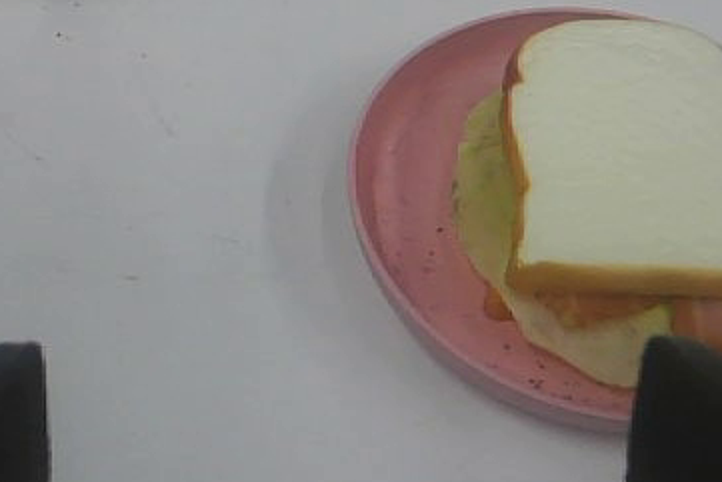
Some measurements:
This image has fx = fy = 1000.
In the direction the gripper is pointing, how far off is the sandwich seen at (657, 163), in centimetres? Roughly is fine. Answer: 26 centimetres
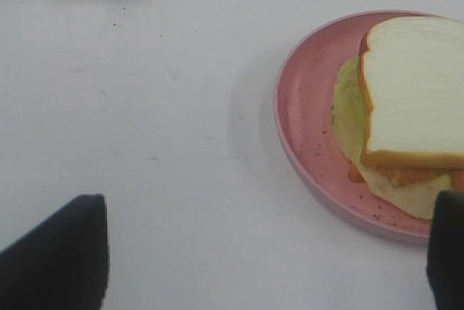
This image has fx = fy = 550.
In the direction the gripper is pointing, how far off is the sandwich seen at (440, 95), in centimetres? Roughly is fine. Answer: 26 centimetres
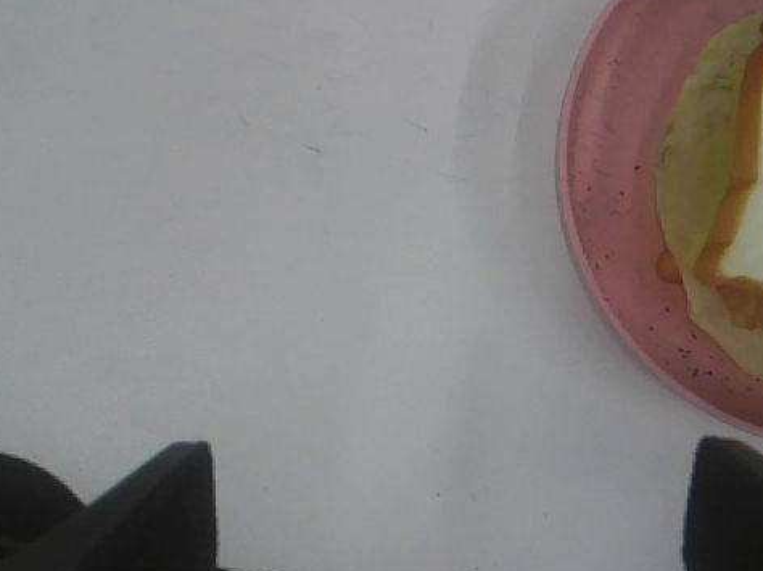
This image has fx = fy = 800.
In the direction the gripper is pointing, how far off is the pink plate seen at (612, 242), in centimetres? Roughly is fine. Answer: 20 centimetres
